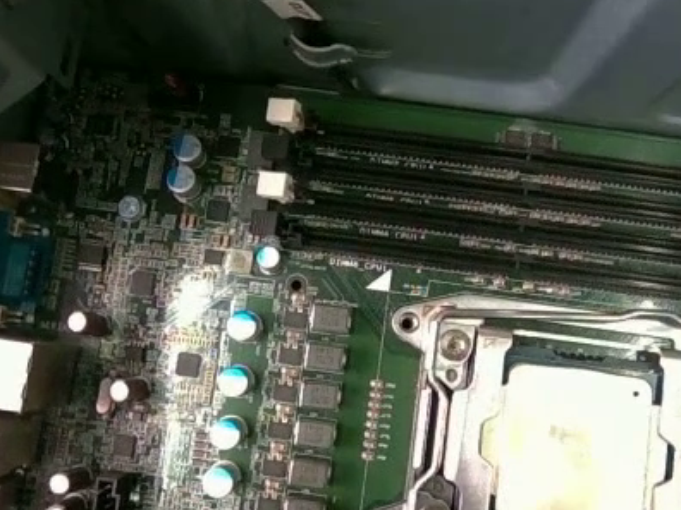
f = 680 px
Q1. How far away from the viewer does the cpu cover at column 456, row 407 sit?
A1. Around 17.9 cm.

Q2. Distance of the point at column 47, row 143 from the lens?
A2. Looks like 19.3 cm.

Q3. What is the distance between the camera and the point at column 406, row 440?
A3. 18.3 cm or so.

Q4. how far away is the point at column 613, row 145 from the camera in this shot
A4. I'd estimate 19.3 cm.

Q5. does the point at column 630, row 371 exceed 32 cm in distance from the camera
(yes/no)
A5. No.

Q6. How much is the distance from the point at column 523, row 139 to the cpu cover at column 456, row 407?
A6. 7.8 cm or so.

Q7. Tell me how far into the scene the point at column 564, row 258 sits, measured from the camera.
A7. 18.9 cm or so.

